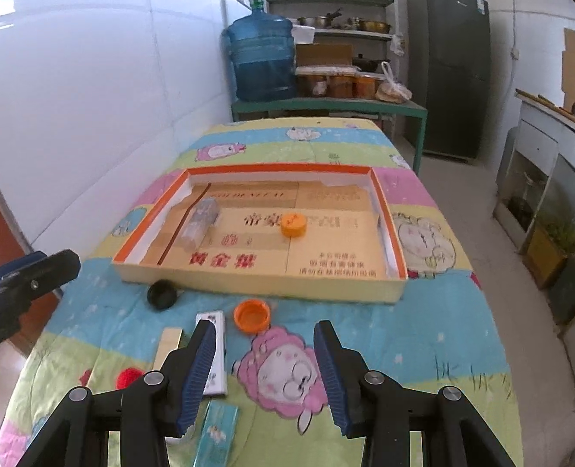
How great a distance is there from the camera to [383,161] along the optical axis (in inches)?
19.18

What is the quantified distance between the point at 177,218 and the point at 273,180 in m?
0.159

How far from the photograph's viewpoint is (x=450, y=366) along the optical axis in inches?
6.82

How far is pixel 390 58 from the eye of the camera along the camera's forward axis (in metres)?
1.670

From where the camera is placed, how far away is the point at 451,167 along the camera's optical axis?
1742mm

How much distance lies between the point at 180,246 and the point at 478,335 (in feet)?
1.118

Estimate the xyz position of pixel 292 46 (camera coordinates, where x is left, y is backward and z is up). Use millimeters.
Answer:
(-35, -899, 771)

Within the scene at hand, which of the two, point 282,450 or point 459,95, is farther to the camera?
point 459,95

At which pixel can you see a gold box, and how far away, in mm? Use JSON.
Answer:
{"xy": [168, 343], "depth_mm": 188}

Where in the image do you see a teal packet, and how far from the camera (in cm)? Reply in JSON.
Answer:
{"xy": [211, 454], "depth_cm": 12.5}

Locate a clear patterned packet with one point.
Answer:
[200, 223]

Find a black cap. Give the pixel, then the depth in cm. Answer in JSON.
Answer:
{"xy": [161, 294], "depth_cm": 23.6}

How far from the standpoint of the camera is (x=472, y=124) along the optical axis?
1640mm

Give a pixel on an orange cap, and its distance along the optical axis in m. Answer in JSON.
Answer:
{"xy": [293, 225], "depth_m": 0.302}

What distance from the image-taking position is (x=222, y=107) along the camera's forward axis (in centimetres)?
89.0

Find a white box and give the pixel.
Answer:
(216,350)

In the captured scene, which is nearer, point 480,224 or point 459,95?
point 480,224

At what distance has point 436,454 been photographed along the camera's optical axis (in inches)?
1.79

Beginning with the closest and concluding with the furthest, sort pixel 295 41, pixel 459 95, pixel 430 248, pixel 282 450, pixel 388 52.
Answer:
pixel 282 450, pixel 430 248, pixel 295 41, pixel 459 95, pixel 388 52

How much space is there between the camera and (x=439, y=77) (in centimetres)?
146.9

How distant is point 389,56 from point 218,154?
1.972 m

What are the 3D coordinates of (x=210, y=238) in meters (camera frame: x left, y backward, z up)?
(0.093, -0.311, -0.006)

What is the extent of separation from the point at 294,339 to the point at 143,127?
0.478 meters
